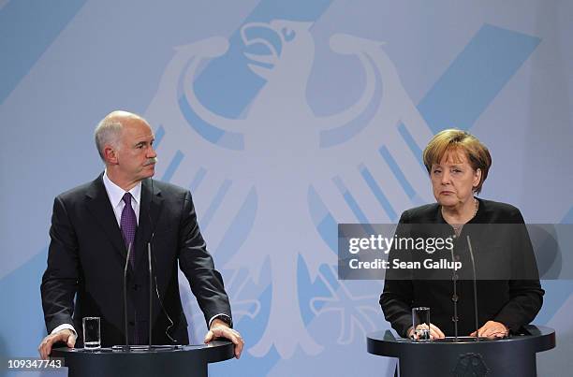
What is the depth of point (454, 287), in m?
7.36
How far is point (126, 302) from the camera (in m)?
6.61
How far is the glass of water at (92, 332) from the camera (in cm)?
675.4
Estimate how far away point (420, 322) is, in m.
7.12
